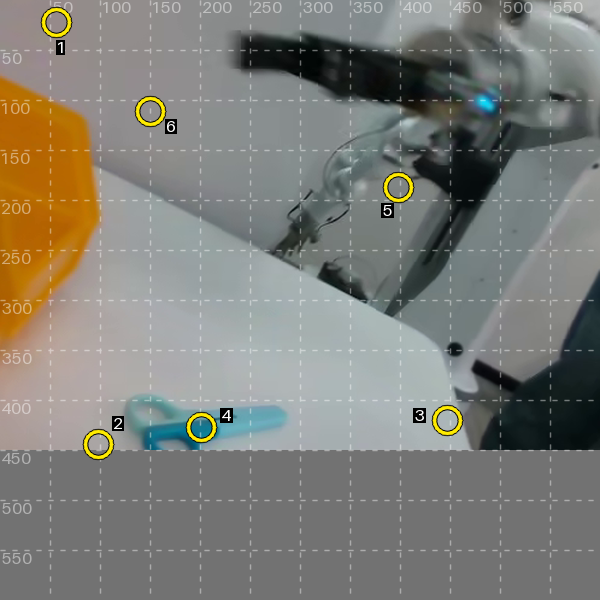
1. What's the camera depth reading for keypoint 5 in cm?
233.1cm.
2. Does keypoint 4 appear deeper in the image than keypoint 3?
No.
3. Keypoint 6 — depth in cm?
78.9cm.
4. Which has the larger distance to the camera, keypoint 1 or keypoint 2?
Keypoint 1.
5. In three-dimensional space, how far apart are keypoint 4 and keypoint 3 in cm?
26.8cm.
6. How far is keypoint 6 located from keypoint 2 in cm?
46.8cm.
